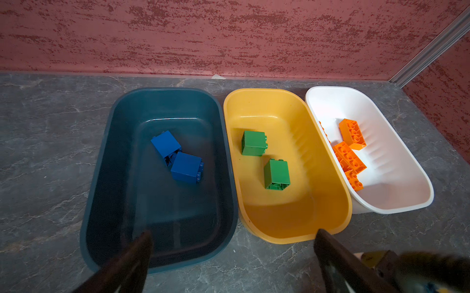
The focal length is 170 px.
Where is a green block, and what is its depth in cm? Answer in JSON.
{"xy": [276, 177], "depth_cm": 26.4}
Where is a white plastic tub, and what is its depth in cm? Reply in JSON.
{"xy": [397, 190], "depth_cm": 30.7}
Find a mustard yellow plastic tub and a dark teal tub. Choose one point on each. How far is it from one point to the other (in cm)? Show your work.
Mustard yellow plastic tub: pixel (284, 216), depth: about 26.8 cm
Dark teal tub: pixel (137, 199), depth: about 24.5 cm
Gap in the image plane: about 22.7 cm
Depth gap = 26.8 - 24.5 = 2.3 cm
Distance = sqrt(gap in the image plane^2 + depth gap^2) = sqrt(22.7^2 + 2.3^2) = 22.8 cm
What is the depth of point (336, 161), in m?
0.261
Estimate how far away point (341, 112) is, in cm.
40.5
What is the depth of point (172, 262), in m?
0.169
